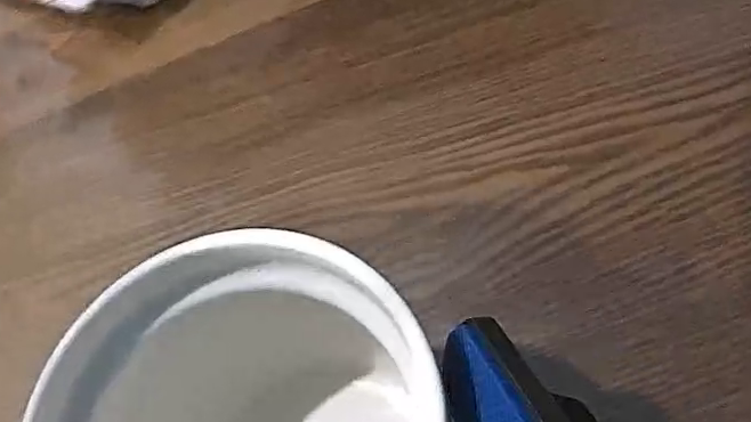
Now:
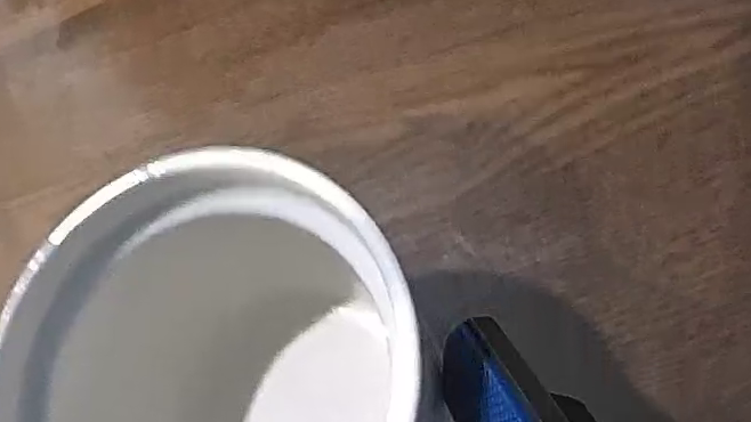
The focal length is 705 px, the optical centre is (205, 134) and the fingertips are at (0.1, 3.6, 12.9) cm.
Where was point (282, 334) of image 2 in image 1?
[304, 407]
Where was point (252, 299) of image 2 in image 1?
[275, 375]
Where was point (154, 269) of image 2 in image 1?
[182, 346]
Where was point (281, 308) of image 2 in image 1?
[302, 383]
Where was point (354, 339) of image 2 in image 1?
[376, 409]
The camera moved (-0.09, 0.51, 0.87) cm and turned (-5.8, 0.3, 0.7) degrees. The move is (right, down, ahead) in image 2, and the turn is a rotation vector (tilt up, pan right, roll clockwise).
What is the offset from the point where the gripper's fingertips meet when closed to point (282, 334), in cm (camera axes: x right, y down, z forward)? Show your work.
In image 1: (304, 407)
Lens distortion: too large to triangulate
Depth ≈ 14.2 cm
Right of the camera = (x - centre x) × depth / focal length = (282 - 205) × 14.2 / 705 = 1.6 cm
Down from the camera = (y - centre y) × depth / focal length = (334 - 134) × 14.2 / 705 = 4.0 cm
From the fingertips = (right, down, depth) - fingertips = (1.6, 4.0, 14.2) - (0.1, 3.6, 12.9) = (1.5, 0.4, 1.3) cm
Is that point where the fingertips would close? maybe
